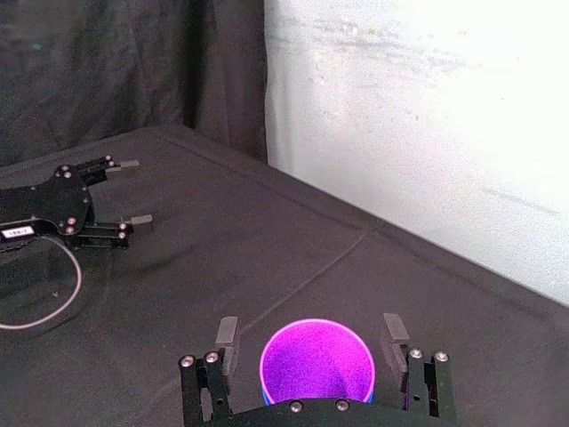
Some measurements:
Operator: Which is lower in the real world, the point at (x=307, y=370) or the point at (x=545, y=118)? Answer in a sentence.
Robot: It's the point at (x=307, y=370).
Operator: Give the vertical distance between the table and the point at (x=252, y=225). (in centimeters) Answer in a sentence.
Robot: Its height is 0.0 centimeters.
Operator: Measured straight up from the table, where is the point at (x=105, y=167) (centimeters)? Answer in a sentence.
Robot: It's 11.5 centimeters up.
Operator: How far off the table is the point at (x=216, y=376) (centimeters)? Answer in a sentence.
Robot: It's 15.4 centimeters up.
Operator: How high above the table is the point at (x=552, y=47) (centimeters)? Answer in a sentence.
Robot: Its height is 18.4 centimeters.
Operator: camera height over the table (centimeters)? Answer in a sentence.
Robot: The camera is at 27.4 centimeters.
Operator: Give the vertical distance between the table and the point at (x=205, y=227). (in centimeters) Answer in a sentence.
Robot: It's 0.0 centimeters up.
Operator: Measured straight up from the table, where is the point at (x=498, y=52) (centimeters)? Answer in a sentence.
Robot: Its height is 17.3 centimeters.
